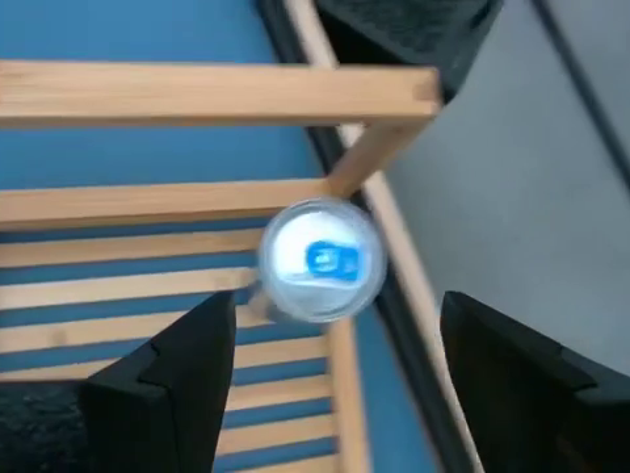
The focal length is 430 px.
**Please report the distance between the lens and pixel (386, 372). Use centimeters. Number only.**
30.4

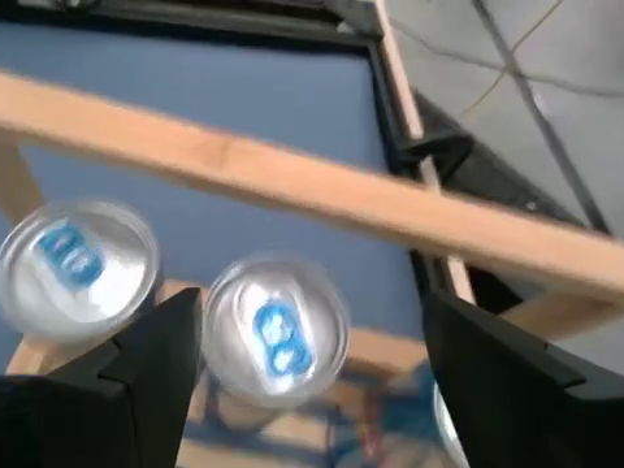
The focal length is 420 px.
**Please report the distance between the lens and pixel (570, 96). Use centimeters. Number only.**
193.6

